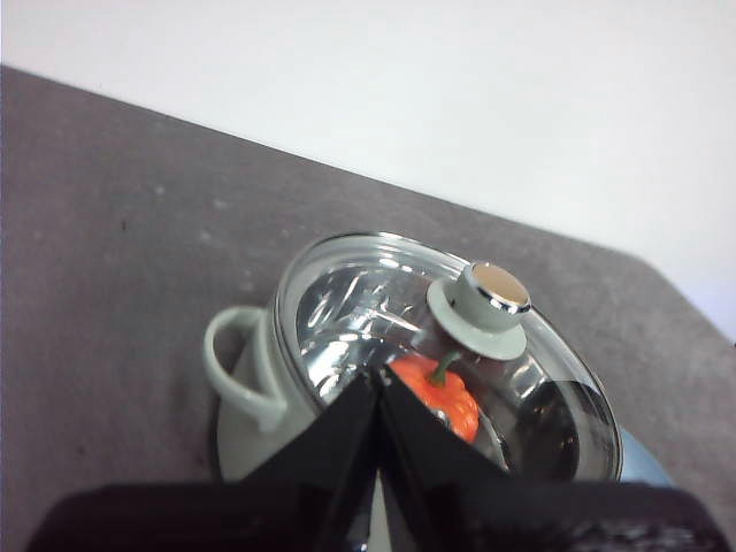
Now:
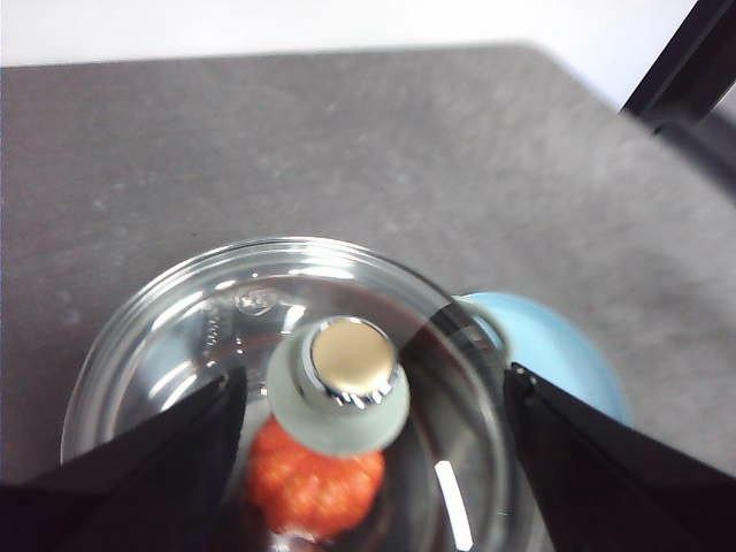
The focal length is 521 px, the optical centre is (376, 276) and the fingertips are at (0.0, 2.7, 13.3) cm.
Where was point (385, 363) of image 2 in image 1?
[519, 299]
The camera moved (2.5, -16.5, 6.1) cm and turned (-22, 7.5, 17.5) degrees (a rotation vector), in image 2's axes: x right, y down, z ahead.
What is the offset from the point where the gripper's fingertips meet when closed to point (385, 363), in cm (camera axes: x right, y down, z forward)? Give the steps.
Same point in image 1: (519, 299)
Lens distortion: small
Without the rotation = (519, 299) rotated by (22, -7.5, -17.5) degrees = (424, 60)
Shift in y = 60 - 363 = -303 px
Pixels from centre = 60 - 276 = -216 px
Depth = (focal length * move down - pixels from centre * move ahead) / shift = (521 * (-16.5) - (-216) * 6.1) / (-303) = (-8596.5 - (-1317.6)) / (-303) = -7278.9 / (-303) = 24.0 cm
Right of the camera = (x - centre x) * depth / focal length = (385 - 376) * 24.0 / 521 = 0.4 cm
Down from the camera = (y - centre y) * depth / focal length = (363 - 276) * 24.0 / 521 = 4.0 cm
From the fingertips = (right, down, depth) - fingertips = (0.4, 4.0, 24.0) - (0.0, 2.7, 13.3) = (0.4, 1.3, 10.7) cm
Is that point where the fingertips would close? no
